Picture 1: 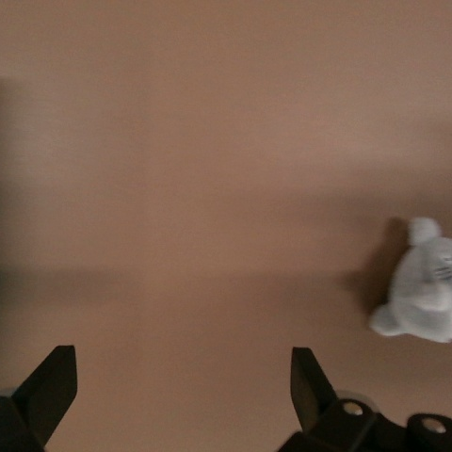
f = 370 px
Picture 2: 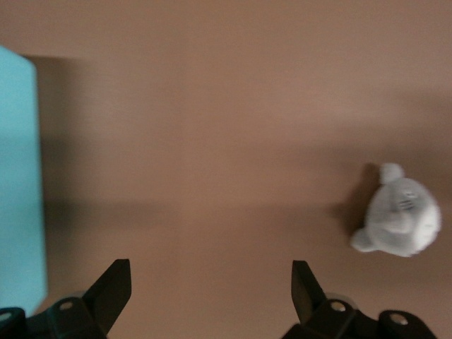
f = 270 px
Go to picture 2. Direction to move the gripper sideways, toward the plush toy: right.
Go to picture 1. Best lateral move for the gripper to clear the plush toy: left.
